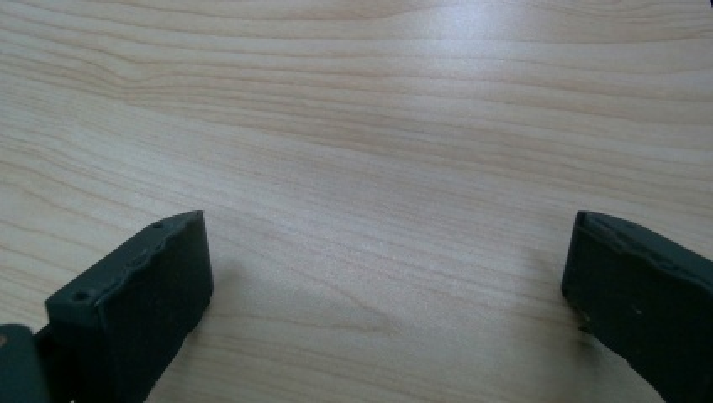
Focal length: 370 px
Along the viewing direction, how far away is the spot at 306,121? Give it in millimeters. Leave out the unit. 123
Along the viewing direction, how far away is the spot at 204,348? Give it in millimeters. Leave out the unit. 92
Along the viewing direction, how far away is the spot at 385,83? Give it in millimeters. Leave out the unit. 130
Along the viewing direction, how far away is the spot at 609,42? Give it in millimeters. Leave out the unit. 141
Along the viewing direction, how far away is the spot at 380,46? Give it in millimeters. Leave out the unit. 138
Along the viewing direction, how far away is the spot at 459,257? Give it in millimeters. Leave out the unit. 102
